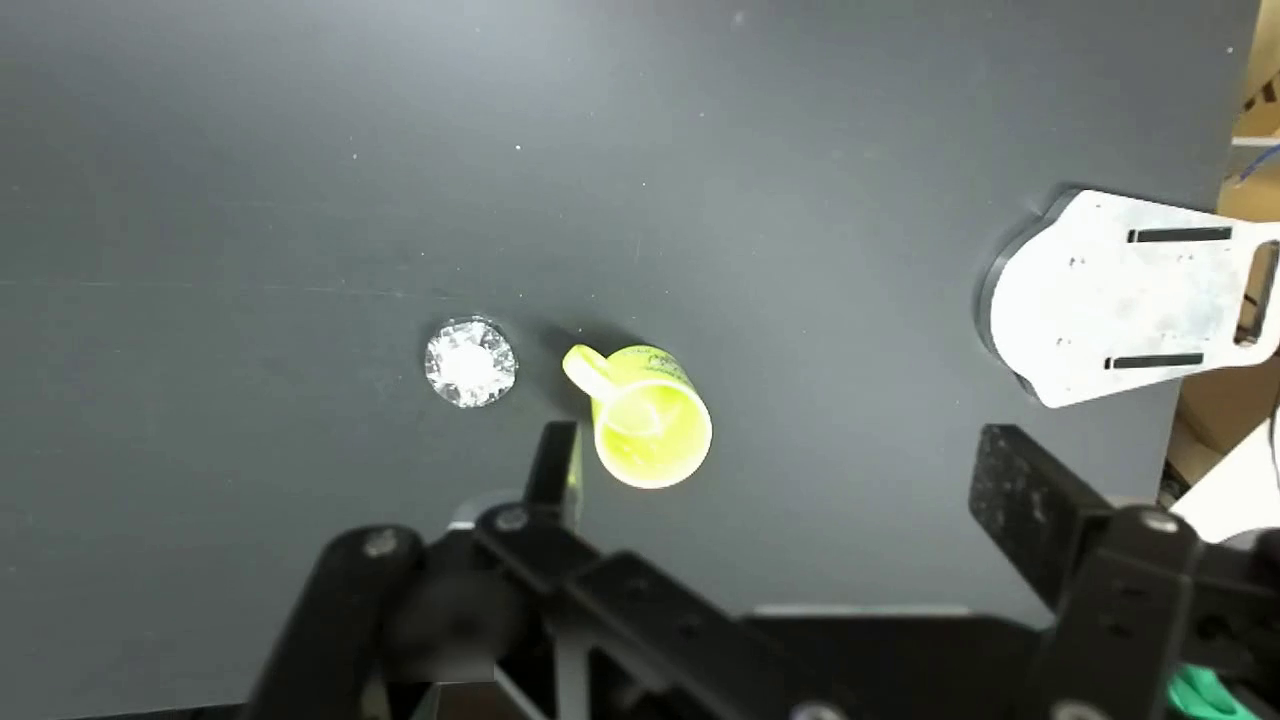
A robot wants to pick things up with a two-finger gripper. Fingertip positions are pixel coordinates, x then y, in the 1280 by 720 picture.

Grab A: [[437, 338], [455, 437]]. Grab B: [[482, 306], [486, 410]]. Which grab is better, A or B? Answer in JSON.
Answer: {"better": "B", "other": "finger_hits_object"}

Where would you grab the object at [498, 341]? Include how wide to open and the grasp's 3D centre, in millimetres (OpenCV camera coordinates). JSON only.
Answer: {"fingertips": [[416, 344], [525, 375]], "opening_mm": 90, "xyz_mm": [-140, -3, 596]}

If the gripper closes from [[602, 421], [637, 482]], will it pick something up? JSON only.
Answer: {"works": false, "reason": "finger_hits_object"}

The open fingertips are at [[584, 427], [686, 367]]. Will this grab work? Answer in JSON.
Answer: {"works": true}

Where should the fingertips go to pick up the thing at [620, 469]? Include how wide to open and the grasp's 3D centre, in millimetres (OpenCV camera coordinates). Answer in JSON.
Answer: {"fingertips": [[586, 415], [701, 390]], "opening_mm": 90, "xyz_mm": [0, 30, 560]}

